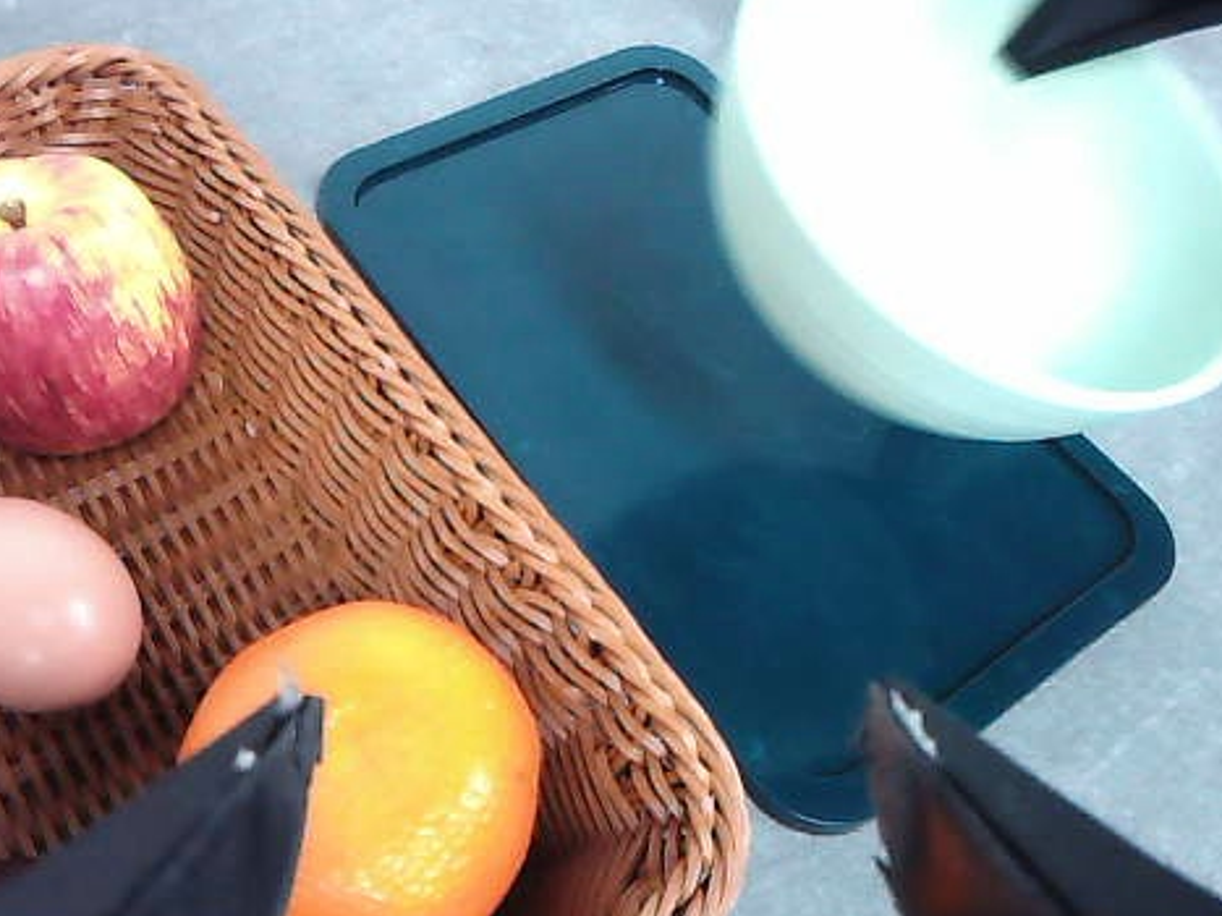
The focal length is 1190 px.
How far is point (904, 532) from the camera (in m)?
0.36
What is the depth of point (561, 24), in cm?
47.7
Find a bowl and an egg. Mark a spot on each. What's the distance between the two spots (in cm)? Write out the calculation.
Bowl: pixel (982, 176), depth ≈ 33.9 cm
Egg: pixel (24, 603), depth ≈ 26.7 cm
Gap in the image plane ≈ 26.2 cm
Depth gap = 33.9 − 26.7 = 7.2 cm
Straight-line distance = √(gap in the image plane² + depth gap²) = √(26.2² + 7.2²) = 27.2 cm
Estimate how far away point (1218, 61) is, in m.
0.53
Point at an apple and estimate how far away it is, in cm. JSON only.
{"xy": [40, 299], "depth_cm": 27.9}
